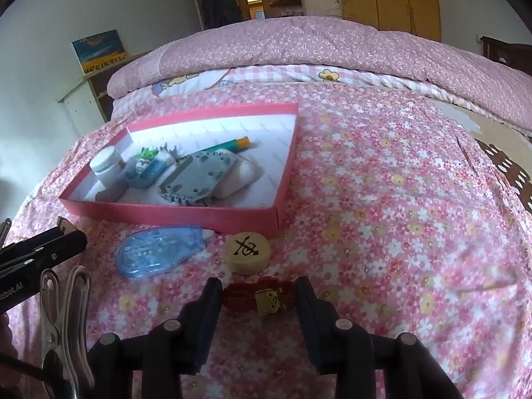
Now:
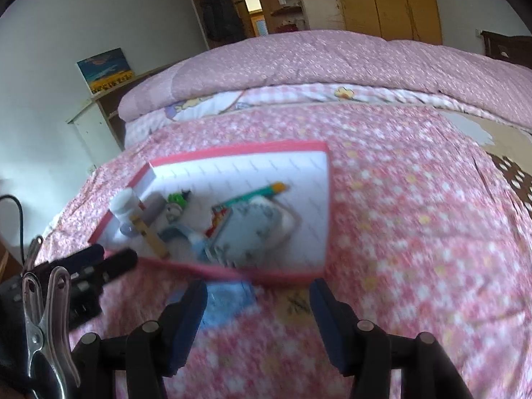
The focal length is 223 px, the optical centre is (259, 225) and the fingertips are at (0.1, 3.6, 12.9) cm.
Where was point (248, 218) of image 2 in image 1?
[205, 163]
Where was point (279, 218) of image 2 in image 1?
[236, 164]
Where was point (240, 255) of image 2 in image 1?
[189, 192]
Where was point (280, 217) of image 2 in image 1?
[238, 164]
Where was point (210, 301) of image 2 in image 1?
[158, 243]
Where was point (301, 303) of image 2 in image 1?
[251, 247]
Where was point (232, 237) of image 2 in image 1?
[186, 178]
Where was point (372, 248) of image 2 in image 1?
[336, 200]
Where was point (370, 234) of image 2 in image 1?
[335, 187]
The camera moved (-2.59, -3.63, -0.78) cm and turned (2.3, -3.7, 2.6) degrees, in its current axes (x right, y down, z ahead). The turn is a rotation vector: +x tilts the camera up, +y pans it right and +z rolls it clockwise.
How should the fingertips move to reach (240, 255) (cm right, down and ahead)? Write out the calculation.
Match in image 1: (189, 192)
Lens distortion: small
Without the rotation = (189, 192) rotated by (-2.3, 3.7, -2.6) degrees = (204, 204)
Parallax in y = 204 − 255 = -51 px
Pixels from centre = 204 − 225 = -21 px
Depth = (focal length × move down − pixels from centre × move ahead) ÷ parallax = (223 × (-3.63) − (-21) × (-0.78)) ÷ (-51) = (-809.49 − 16.38) ÷ (-51) = -825.87 ÷ (-51) = 16.2 cm
Right of the camera = (x − centre x) × depth ÷ focal length = (240 − 259) × 16.2 ÷ 223 = -1.4 cm
Down from the camera = (y − centre y) × depth ÷ focal length = (255 − 225) × 16.2 ÷ 223 = 2.2 cm
From the fingertips = (right, down, depth) − fingertips = (-1.4, 2.2, 16.2) − (0.1, 3.6, 12.9) = (-1.5, -1.4, 3.3) cm
Between the fingers? no
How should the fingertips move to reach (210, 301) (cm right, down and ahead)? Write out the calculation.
Match in image 1: (158, 243)
Lens distortion: small
Without the rotation = (158, 243) rotated by (-2.3, 3.7, -2.6) degrees = (176, 256)
Parallax in y = 256 − 301 = -45 px
Pixels from centre = 256 − 225 = 31 px
Depth = (focal length × move down − pixels from centre × move ahead) ÷ parallax = (223 × (-3.63) − 31 × (-0.78)) ÷ (-45) = (-809.49 − (-24.18)) ÷ (-45) = -785.31 ÷ (-45) = 17.5 cm
Right of the camera ≈ -4.0 cm
Down from the camera ≈ 6.3 cm
From the fingertips = (right, down, depth) − fingertips = (-4.0, 6.3, 17.5) − (0.1, 3.6, 12.9) = (-4.1, 2.7, 4.6) cm
Between the fingers? no
